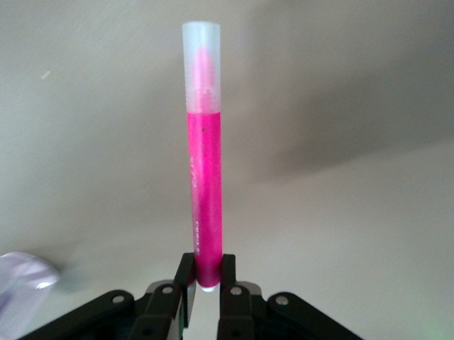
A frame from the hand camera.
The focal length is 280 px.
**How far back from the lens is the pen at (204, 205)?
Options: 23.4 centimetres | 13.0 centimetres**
13.0 centimetres

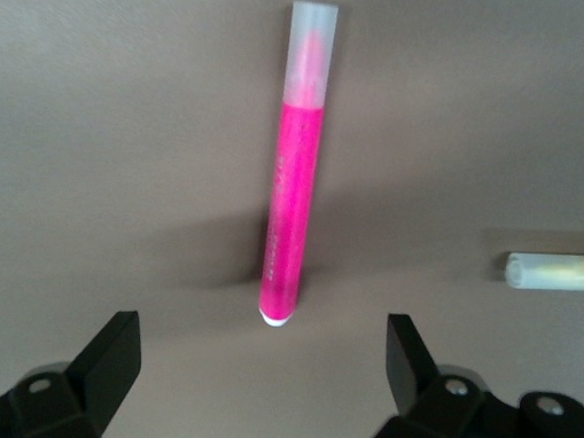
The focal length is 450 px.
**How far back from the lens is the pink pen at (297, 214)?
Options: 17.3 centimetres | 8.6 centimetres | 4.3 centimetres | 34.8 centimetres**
17.3 centimetres

